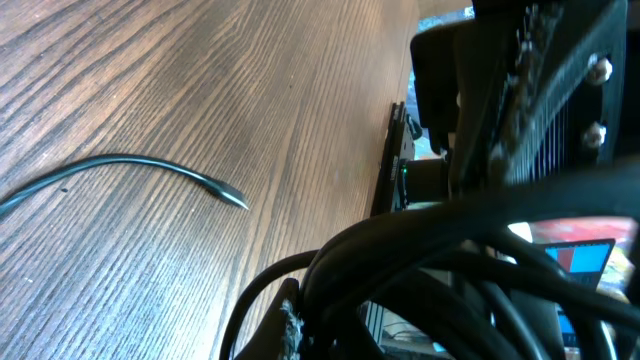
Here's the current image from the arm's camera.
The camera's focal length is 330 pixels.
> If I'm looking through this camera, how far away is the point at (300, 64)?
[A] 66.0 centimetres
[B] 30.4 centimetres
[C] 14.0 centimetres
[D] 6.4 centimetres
B
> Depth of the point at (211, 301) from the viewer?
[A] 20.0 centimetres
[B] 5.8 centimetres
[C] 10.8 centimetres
A
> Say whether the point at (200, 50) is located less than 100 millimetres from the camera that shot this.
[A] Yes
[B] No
B
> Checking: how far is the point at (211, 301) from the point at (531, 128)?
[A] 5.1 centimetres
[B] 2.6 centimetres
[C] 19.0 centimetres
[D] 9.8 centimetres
C
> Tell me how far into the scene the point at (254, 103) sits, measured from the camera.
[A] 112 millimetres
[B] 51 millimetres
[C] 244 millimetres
C
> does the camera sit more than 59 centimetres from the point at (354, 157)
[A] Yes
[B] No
B
